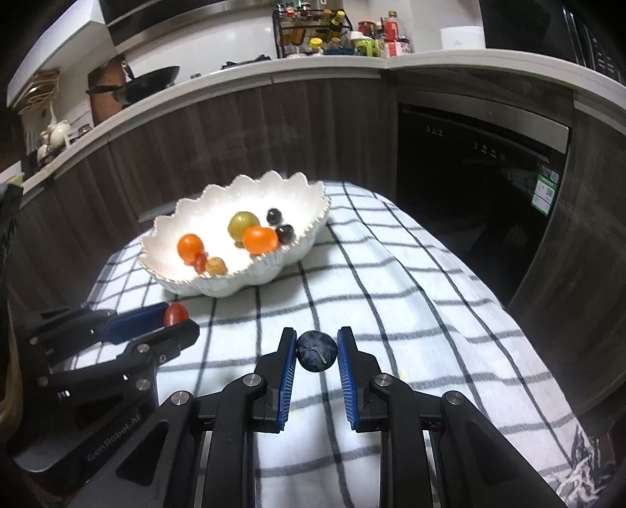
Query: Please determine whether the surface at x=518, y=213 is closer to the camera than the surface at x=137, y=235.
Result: yes
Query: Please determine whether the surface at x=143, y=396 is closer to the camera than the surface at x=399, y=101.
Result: yes
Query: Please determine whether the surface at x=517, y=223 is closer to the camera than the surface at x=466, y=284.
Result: no
